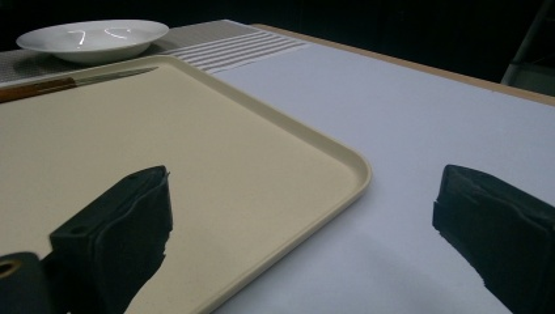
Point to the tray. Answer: (196, 170)
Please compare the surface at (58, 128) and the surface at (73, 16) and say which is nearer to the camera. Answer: the surface at (58, 128)
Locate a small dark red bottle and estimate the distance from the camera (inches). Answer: not visible
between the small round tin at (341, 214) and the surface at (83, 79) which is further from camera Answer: no small round tin in this image
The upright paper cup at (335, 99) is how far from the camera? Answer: no upright paper cup in view
